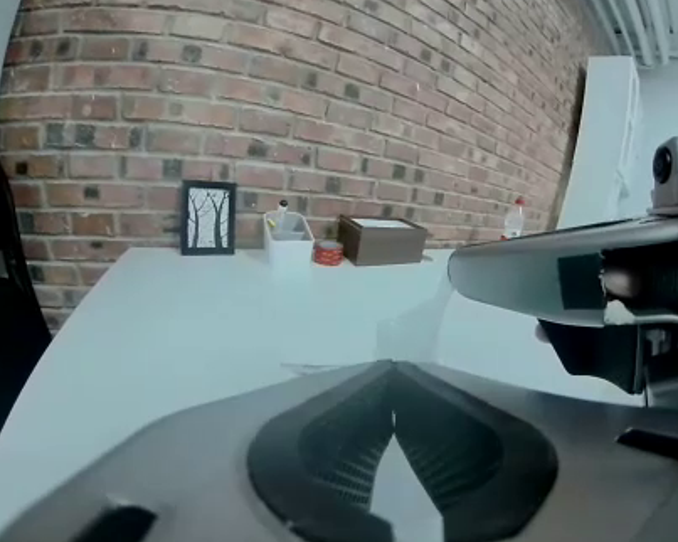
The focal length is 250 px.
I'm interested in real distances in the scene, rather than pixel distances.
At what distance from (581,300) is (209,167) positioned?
0.597 meters

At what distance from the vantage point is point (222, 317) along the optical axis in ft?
1.161

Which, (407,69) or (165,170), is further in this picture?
(407,69)

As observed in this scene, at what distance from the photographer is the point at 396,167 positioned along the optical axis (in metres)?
0.643

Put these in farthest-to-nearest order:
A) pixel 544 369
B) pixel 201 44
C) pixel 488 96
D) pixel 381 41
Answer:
pixel 488 96 > pixel 381 41 > pixel 201 44 > pixel 544 369

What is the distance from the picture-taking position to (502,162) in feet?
2.591

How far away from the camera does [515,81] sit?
0.651 meters

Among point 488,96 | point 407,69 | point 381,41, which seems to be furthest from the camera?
point 488,96

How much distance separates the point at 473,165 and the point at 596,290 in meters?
0.867

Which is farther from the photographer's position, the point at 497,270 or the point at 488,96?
the point at 488,96

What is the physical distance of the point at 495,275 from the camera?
0.307 feet

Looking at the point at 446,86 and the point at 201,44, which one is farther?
the point at 446,86

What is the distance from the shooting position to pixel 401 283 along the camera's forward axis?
527 mm

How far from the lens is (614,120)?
0.660 meters

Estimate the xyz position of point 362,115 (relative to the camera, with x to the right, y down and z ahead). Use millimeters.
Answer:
(46, -378, 549)

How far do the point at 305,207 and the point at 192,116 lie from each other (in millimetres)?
314

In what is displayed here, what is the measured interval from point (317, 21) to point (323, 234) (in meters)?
0.511

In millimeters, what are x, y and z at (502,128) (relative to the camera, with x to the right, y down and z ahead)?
(590, -523, 721)

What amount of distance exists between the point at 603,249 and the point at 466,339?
14.00 inches

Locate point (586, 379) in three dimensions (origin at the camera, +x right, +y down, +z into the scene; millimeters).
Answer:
(366, 185, 269)

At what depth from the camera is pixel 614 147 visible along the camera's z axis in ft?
2.283

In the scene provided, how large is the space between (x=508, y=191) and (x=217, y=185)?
1.035 meters

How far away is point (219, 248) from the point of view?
0.529 meters
